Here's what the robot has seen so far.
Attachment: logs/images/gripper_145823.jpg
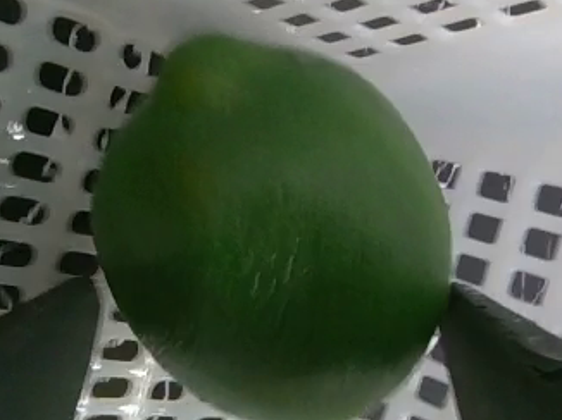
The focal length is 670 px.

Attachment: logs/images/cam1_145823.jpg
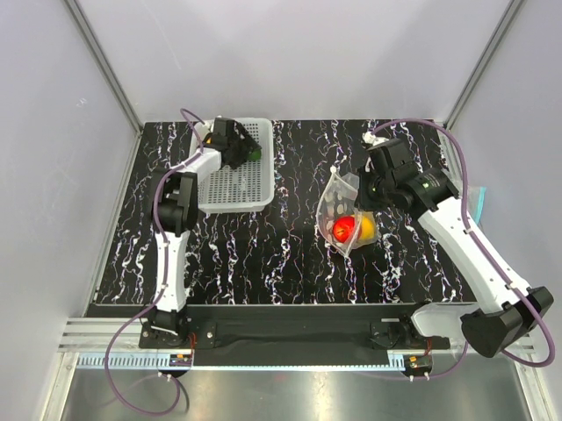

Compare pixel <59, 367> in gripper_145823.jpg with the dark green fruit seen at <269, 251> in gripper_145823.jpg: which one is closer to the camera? the dark green fruit seen at <269, 251> in gripper_145823.jpg
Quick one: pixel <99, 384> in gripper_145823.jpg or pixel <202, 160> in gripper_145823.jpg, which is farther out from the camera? pixel <99, 384> in gripper_145823.jpg
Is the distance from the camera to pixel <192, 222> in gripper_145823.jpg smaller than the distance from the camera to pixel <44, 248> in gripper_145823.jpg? yes
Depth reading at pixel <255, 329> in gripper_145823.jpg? 4.3 in
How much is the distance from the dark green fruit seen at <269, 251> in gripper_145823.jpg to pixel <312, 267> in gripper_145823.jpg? 0.3 in
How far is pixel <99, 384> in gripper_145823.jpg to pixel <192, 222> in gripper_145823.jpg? 2.8 in
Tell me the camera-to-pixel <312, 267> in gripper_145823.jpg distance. 4.2 in
